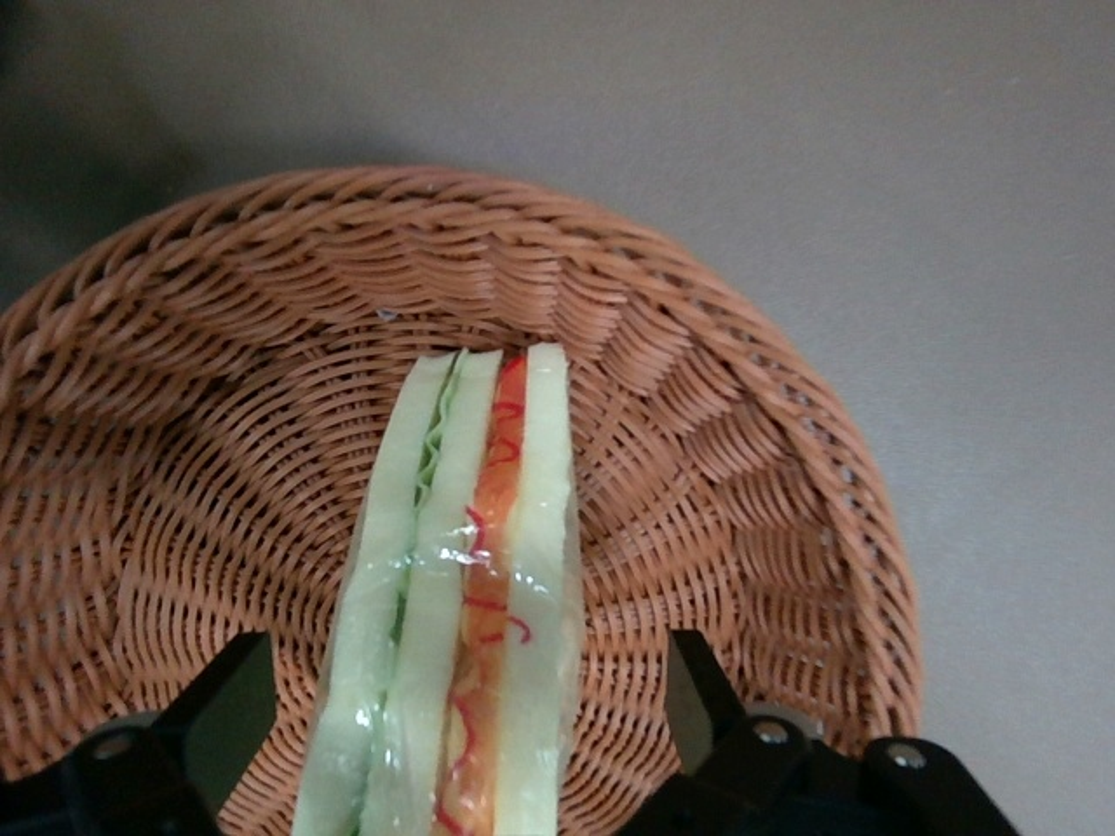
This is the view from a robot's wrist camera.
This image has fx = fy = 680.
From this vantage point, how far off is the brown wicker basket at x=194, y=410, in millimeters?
217 millimetres
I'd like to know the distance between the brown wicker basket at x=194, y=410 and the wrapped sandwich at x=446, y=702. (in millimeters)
139 millimetres
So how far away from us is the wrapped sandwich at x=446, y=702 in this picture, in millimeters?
137 millimetres
